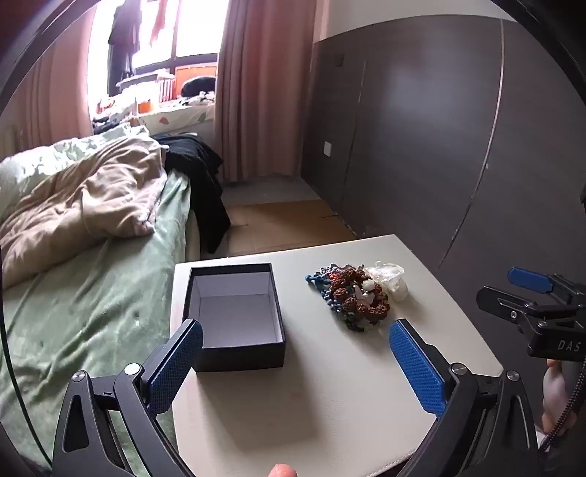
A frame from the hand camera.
Measure how far the spot at pixel (x=285, y=208) and the spot at pixel (x=234, y=207) are from each other. Report lengths in mm. Roughly 328 mm in a straight line.
Could you estimate how far the spot at pixel (x=395, y=239) is from the camera? Report lengths in mm. That's 445 mm.
Which is closer to where the photo was taken from, the spot at pixel (x=201, y=222) or the spot at pixel (x=285, y=208)? The spot at pixel (x=201, y=222) is closest.
Distance from the spot at pixel (x=238, y=271) to the spot at pixel (x=129, y=149)? Report lengths in mm. roughly 678 mm
So how far is the spot at pixel (x=201, y=222) from the spot at pixel (x=395, y=239)? Report lengths in mm. It comes to 799 mm.
